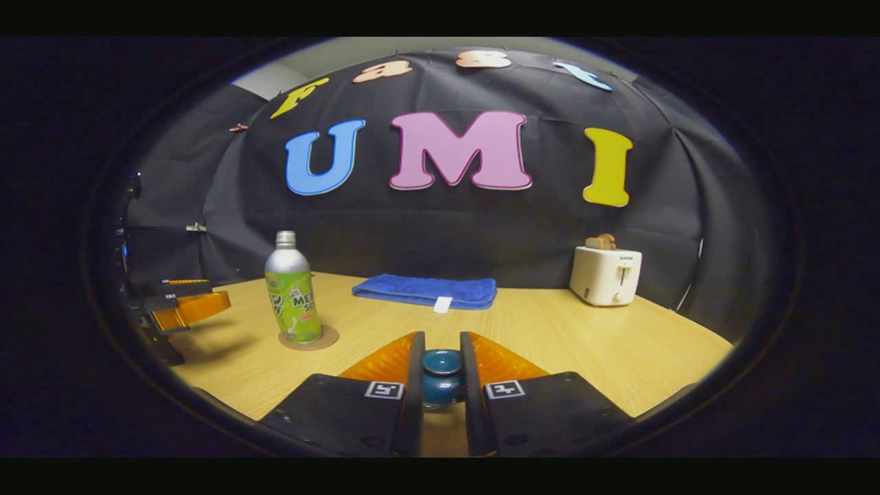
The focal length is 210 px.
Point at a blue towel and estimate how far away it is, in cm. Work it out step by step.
Pixel: (408, 289)
Edges: (352, 288), (495, 294)
Apparent size = sqrt((495 - 352)^2 + (294 - 288)^2) = 143 px
True size: about 33.7 cm
Depth = focal length * true size / apparent size = 210 * 33.7 / 143 = 49.5 cm
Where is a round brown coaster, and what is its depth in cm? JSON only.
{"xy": [328, 339], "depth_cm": 24.1}
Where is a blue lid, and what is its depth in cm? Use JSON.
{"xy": [441, 361], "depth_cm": 10.6}
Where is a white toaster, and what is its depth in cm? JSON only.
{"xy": [606, 269], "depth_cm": 34.3}
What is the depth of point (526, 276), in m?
0.554
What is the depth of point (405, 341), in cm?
12.7
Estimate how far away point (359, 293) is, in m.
0.459
